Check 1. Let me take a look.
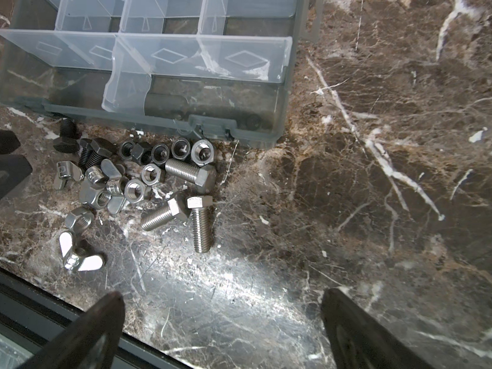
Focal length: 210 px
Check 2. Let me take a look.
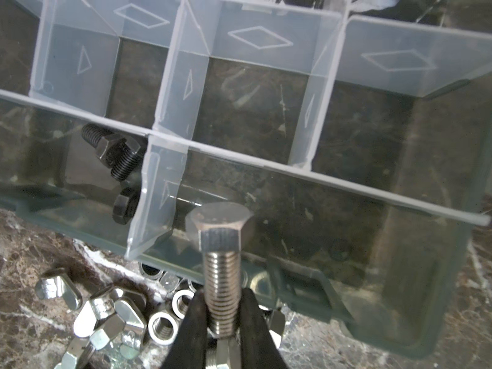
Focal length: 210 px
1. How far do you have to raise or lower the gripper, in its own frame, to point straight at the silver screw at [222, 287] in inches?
Up by 0.7in.
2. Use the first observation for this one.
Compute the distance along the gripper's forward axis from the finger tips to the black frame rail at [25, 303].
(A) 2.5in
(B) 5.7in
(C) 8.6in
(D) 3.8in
D
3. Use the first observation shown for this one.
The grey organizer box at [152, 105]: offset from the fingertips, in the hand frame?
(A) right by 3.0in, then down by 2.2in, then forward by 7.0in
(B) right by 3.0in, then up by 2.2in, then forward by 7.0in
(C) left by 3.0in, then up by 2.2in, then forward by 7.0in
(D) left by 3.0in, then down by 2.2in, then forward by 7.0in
C
